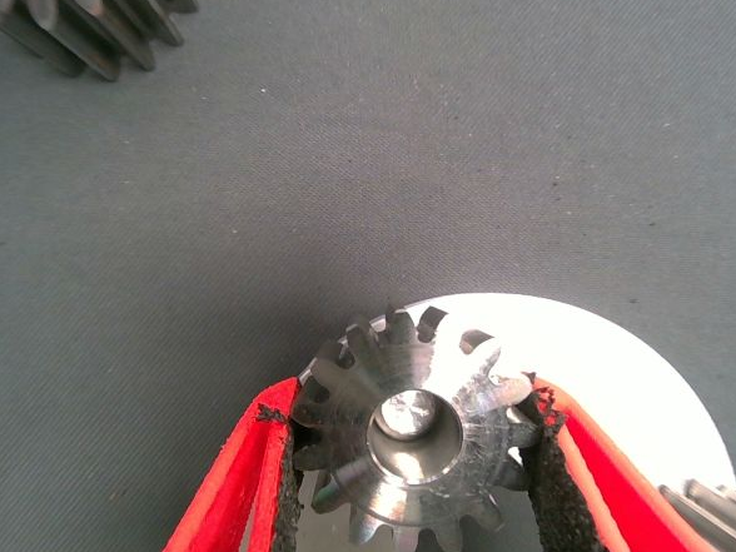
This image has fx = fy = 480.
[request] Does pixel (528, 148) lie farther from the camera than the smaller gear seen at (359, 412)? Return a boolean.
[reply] True
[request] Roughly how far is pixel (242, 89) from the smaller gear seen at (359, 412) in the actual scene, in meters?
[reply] Approximately 0.089 meters.
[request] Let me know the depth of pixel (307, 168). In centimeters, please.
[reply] It's about 12.5 centimeters away.
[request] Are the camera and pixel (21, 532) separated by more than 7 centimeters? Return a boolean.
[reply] True
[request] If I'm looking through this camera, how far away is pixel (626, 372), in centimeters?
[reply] 12.3 centimeters or so.
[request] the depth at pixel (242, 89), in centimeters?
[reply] I'd estimate 12.3 centimeters.
